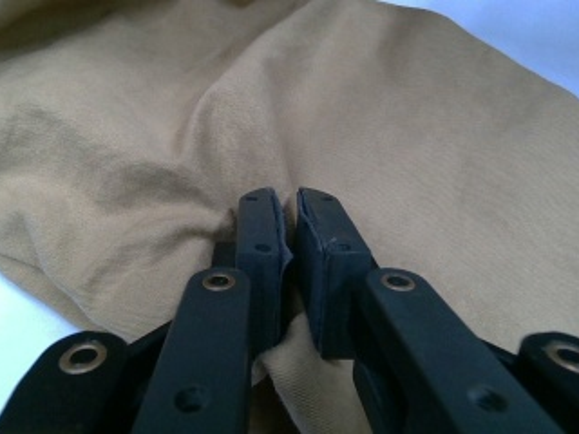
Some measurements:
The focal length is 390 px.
Query: Give me the depth of the trousers at x=145, y=136.
Result: 11.4 cm.
Query: What's the camera's distance to the point at x=496, y=134?
Result: 14.5 cm.
Query: Check: the point at x=400, y=160 nearer than 9 cm to camera? (yes/no)
Result: No.
Query: How far away does the point at x=511, y=150 sit from the point where this was shot?
Result: 14.0 cm.
